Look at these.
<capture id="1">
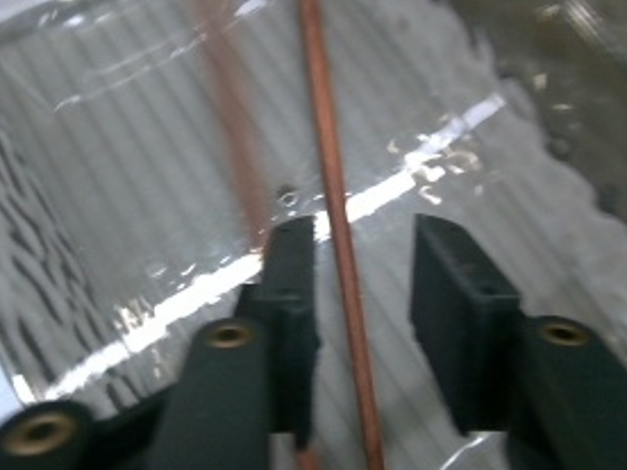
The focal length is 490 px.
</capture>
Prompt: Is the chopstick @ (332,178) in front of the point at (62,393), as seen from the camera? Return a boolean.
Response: False

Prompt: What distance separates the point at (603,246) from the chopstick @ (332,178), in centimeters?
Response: 10.7 centimetres

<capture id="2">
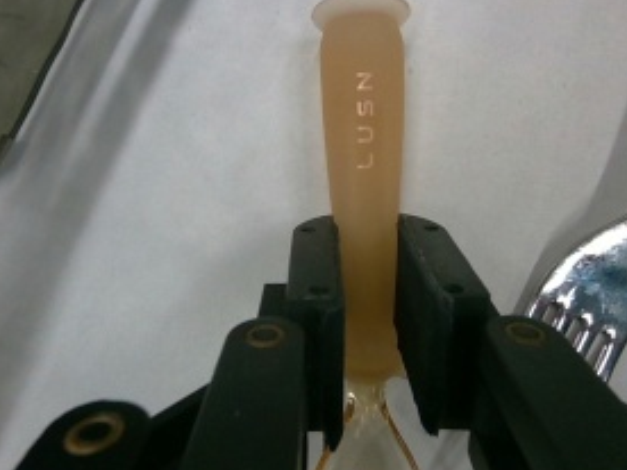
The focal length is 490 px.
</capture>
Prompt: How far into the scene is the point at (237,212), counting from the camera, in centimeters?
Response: 11.4 centimetres

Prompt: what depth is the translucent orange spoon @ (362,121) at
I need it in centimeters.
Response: 8.5 centimetres

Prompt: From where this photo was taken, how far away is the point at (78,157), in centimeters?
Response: 11.5 centimetres

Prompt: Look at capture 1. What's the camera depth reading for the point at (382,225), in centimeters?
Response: 18.2 centimetres

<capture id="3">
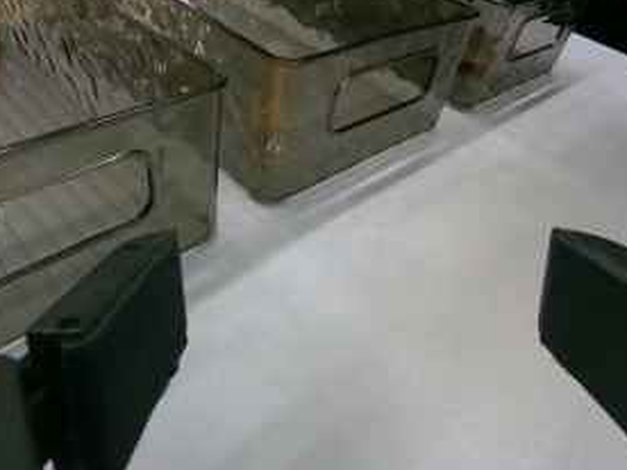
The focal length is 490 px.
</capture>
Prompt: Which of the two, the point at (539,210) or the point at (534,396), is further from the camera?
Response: The point at (539,210)

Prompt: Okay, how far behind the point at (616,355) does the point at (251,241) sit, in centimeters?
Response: 14.9 centimetres

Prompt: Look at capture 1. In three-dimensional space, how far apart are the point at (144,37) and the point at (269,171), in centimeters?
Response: 7.8 centimetres

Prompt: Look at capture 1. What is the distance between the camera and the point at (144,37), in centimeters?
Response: 20.0 centimetres

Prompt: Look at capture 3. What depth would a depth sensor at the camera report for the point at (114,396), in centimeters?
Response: 7.0 centimetres

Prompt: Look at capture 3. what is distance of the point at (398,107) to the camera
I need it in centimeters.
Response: 27.3 centimetres

